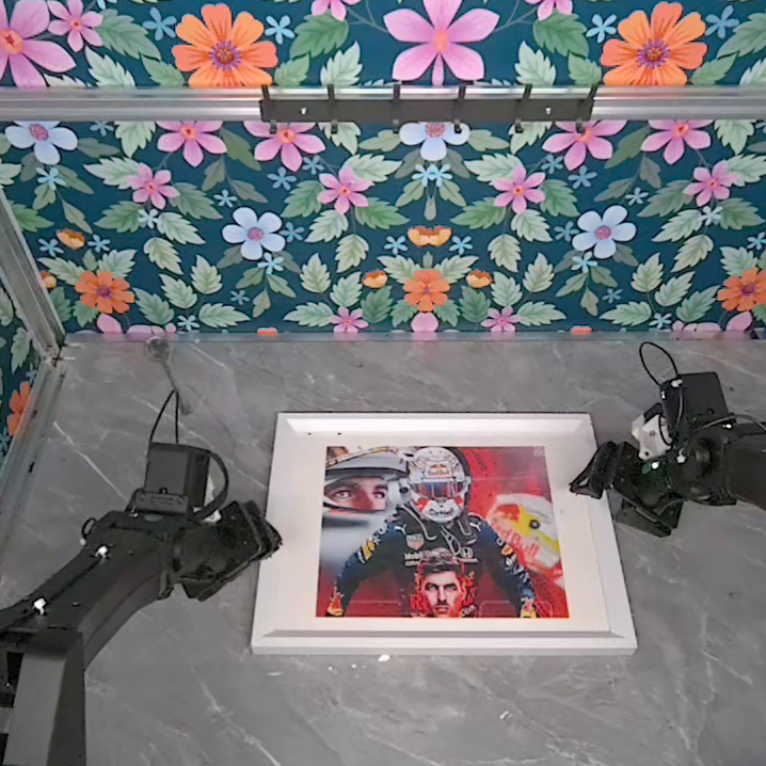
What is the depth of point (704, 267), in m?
1.154
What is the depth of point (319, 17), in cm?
87.9
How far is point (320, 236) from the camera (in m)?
1.115
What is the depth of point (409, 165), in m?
1.036
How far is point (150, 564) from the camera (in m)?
0.634
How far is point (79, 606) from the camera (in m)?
0.530
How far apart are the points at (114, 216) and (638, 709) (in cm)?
92.0
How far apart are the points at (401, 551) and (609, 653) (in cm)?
27.2
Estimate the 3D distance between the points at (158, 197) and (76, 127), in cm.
13.4
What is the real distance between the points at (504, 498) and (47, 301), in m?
0.753
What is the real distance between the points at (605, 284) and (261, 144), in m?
0.548
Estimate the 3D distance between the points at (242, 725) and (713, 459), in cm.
56.7
